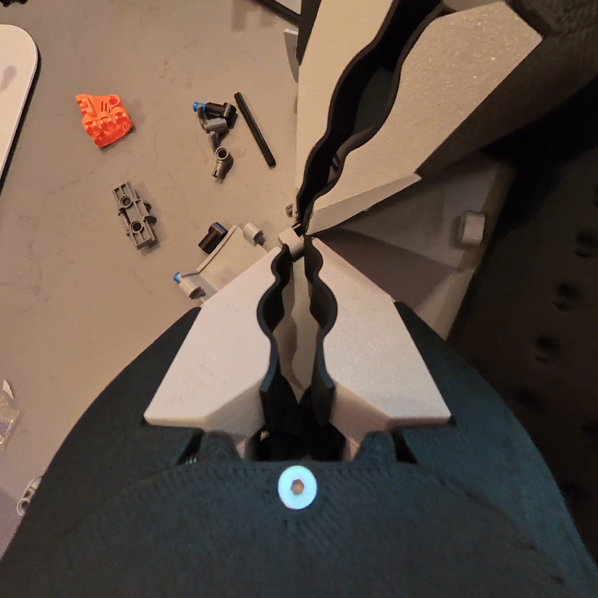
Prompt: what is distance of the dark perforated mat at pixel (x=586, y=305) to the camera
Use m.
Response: 0.114

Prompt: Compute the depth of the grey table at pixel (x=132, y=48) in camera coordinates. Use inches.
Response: 6.9

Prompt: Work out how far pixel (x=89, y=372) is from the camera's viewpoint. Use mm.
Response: 165

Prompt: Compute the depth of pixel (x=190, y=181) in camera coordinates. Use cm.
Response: 16.4

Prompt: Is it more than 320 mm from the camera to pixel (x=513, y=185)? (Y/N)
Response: N.

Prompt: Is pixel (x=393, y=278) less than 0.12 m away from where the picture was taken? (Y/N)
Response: N.

